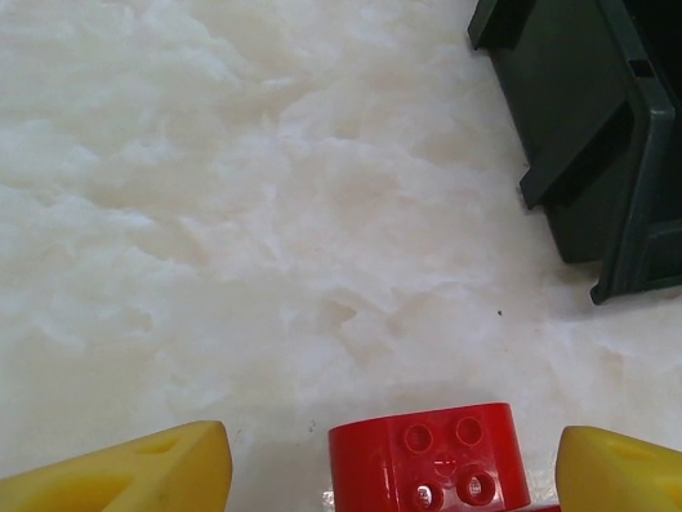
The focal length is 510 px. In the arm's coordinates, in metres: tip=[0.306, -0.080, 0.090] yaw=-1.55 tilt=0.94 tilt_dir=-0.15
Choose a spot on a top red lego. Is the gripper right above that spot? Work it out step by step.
Top red lego: pixel (431, 467)
Where the gripper would land: (341, 475)
Offset right in the image ≈ 0.025 m
Offset up in the image ≈ 0.002 m
Image right, in the arm's axes = (cos(yaw), sin(yaw)) = (cos(-1.55), sin(-1.55)) = (0.021, -1.000)
Image up, in the arm's axes = (-sin(yaw), cos(yaw)) = (1.000, 0.021)
Move = offset right × image right + offset up × image up = 0.025 × (0.021, -1.000) + 0.002 × (1.000, 0.021) = (0.003, -0.025) m
New position = tip + move = (0.306, -0.080) + (0.003, -0.025) = (0.309, -0.105) m
Length of the move = √(0.003² + (-0.025)²) = 0.025 m
Lined up (within 0.02 m)? 0.025 ≥ 0.02, so no
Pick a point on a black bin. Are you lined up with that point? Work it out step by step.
Black bin: pixel (606, 92)
Where the gripper would land: (341, 475)
Offset right in the image ≈ 0.072 m
Offset up in the image ≈ 0.114 m
Image right, in the arm's axes = (cos(yaw), sin(yaw)) = (cos(-1.55), sin(-1.55)) = (0.021, -1.000)
Image up, in the arm's axes = (-sin(yaw), cos(yaw)) = (1.000, 0.021)
Move = offset right × image right + offset up × image up = 0.072 × (0.021, -1.000) + 0.114 × (1.000, 0.021) = (0.116, -0.070) m
New position = tip + move = (0.306, -0.080) + (0.116, -0.070) = (0.422, -0.150) m
Length of the move = √(0.116² + (-0.070)²) = 0.135 m
Lined up (within 0.02 m)? 0.135 ≥ 0.02, so no
